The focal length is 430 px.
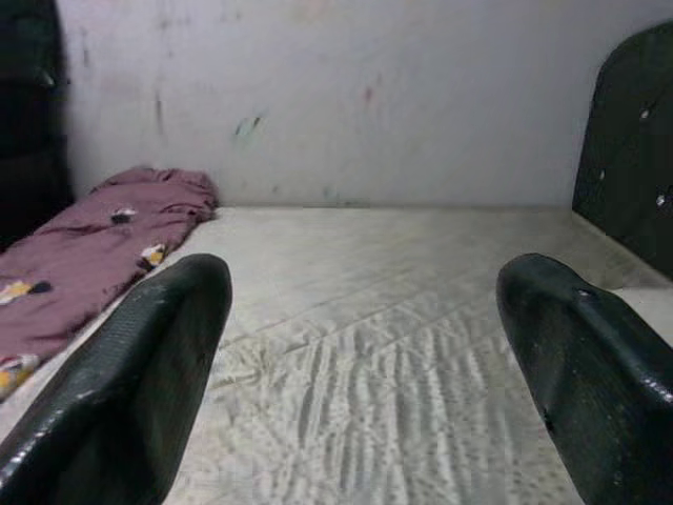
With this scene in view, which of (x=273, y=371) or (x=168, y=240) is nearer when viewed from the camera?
(x=273, y=371)

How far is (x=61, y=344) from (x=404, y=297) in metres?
0.684

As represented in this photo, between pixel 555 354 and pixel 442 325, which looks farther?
pixel 442 325

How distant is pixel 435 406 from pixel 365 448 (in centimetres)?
13.4

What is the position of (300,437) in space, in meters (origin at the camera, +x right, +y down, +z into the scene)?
(-0.054, 0.258, 0.595)

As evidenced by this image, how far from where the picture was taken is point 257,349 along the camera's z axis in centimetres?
77.8

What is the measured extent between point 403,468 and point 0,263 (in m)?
1.119

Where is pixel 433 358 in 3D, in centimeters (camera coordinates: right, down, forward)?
(16.6, 18.6, 74.8)

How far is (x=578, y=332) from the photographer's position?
7.1 cm

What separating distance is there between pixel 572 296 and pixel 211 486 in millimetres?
570

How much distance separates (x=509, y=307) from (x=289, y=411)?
0.599 metres

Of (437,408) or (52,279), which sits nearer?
(437,408)

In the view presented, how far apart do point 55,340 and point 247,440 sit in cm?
46.4

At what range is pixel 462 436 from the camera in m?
0.592

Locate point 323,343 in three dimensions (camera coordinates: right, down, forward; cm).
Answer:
(-2.9, 16.9, 79.0)

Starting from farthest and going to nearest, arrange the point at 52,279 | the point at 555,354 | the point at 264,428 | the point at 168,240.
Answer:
the point at 168,240 > the point at 52,279 > the point at 264,428 > the point at 555,354

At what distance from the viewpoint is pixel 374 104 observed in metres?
1.396

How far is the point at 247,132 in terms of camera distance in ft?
4.786

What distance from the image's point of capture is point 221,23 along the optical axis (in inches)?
52.60

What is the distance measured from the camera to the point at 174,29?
4.428 feet

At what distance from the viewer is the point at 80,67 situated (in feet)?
4.619

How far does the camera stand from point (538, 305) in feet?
0.275

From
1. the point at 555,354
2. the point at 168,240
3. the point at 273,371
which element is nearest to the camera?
the point at 555,354
